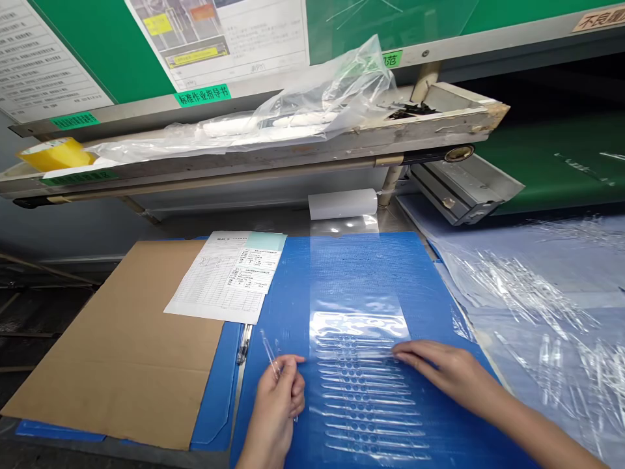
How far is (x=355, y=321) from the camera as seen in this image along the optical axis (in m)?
0.379

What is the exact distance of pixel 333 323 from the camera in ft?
1.237

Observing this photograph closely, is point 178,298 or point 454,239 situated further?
point 454,239

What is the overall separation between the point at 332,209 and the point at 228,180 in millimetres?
280

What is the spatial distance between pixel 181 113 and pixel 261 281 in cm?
63.6

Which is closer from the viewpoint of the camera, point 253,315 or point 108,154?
point 108,154

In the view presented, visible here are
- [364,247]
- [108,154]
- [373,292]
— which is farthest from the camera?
[364,247]

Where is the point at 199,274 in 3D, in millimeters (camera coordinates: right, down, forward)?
(-272, 129, 457)

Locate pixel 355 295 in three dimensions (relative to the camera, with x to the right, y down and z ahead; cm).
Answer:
(8.1, 15.9, 41.8)

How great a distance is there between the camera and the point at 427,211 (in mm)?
588

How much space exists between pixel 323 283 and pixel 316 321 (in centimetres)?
9.8

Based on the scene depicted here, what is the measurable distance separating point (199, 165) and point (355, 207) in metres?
0.371

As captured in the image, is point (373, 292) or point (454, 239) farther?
point (454, 239)

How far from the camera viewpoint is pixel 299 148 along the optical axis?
268mm

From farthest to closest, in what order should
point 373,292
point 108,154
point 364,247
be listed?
point 364,247
point 373,292
point 108,154

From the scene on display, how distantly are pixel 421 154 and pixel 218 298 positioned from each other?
0.484 meters

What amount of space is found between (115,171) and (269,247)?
1.166 ft

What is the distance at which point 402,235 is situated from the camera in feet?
1.734

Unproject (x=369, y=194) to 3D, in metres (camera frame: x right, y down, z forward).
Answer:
(0.135, -0.130, 0.535)

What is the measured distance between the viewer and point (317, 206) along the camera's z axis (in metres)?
0.524

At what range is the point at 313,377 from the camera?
0.321 m

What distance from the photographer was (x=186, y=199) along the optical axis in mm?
633

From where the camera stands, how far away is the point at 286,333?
1.195 ft
